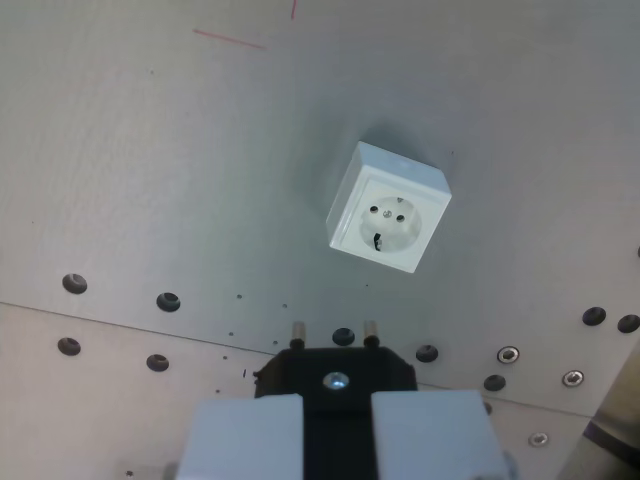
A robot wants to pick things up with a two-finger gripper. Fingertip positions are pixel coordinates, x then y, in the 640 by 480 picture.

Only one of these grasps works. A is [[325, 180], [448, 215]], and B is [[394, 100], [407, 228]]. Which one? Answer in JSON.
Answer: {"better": "A", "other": "finger_hits_object"}

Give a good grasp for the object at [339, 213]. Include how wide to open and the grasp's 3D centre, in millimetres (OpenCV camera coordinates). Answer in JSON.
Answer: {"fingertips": [[327, 185], [440, 223]], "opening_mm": 83, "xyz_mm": [41, -27, 408]}

